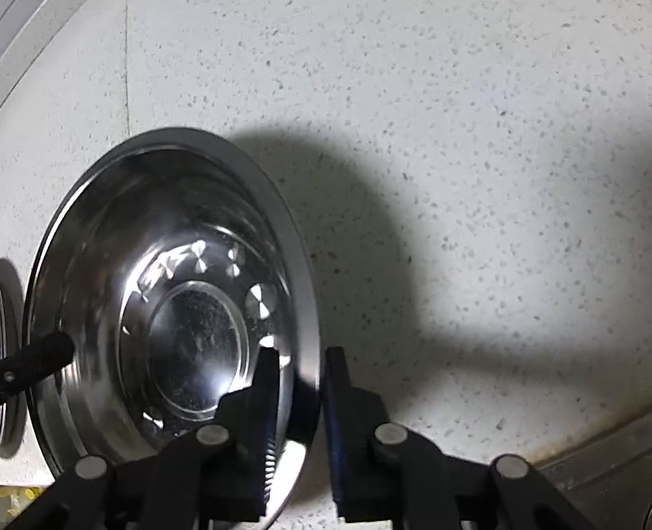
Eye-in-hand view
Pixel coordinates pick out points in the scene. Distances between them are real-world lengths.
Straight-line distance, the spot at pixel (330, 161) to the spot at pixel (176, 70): 0.15 meters.
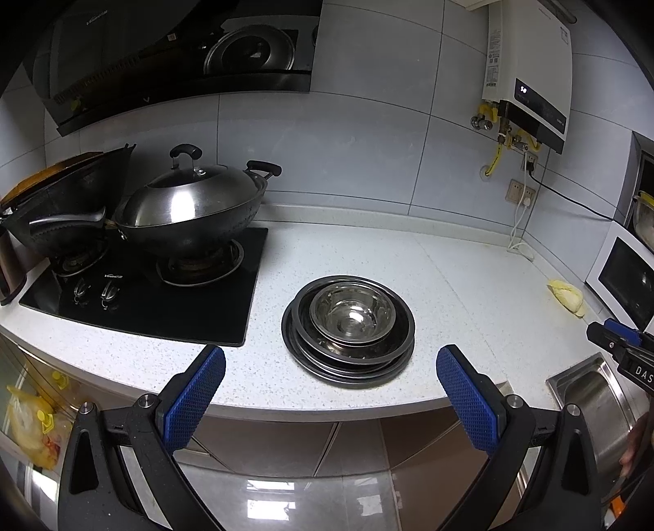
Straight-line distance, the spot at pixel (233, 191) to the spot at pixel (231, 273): 0.17 meters.
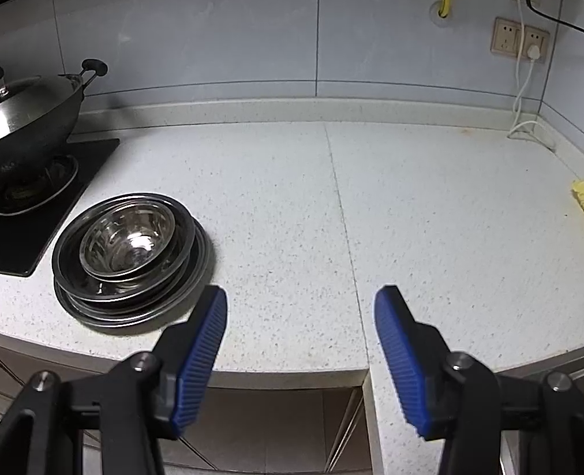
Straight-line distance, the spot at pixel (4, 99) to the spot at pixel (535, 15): 1.07 meters.
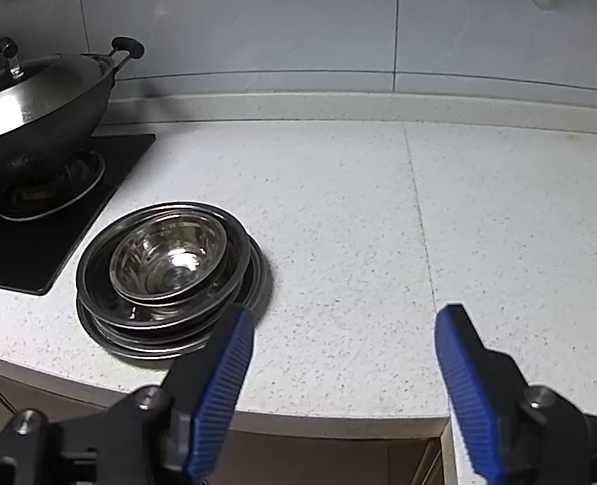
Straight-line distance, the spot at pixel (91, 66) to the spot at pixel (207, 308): 0.44 meters.
